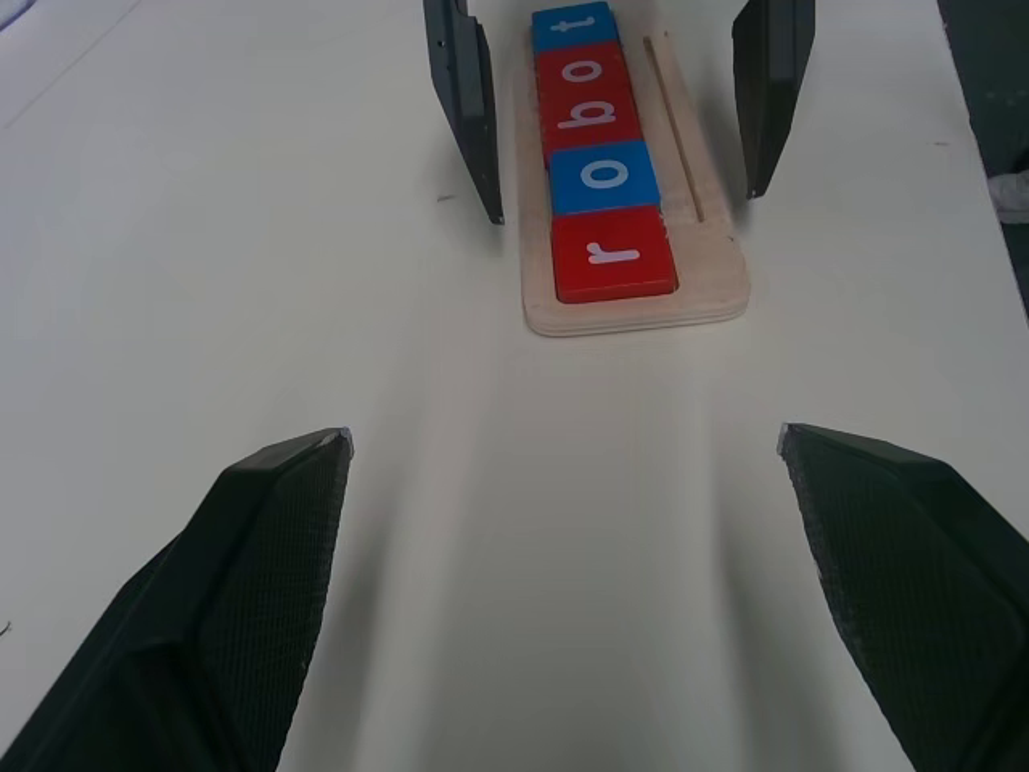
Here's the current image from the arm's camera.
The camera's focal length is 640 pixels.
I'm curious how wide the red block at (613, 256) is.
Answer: about 3.4 centimetres
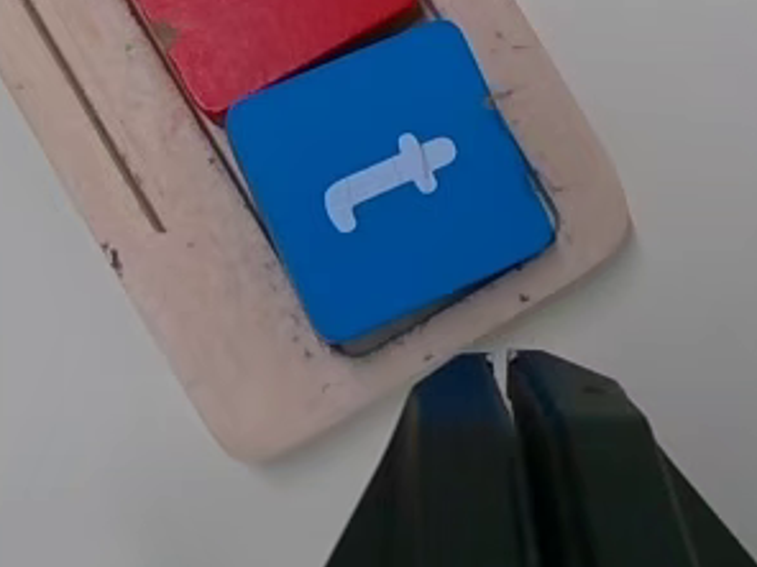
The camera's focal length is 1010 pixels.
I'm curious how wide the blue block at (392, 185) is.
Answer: about 3.1 centimetres
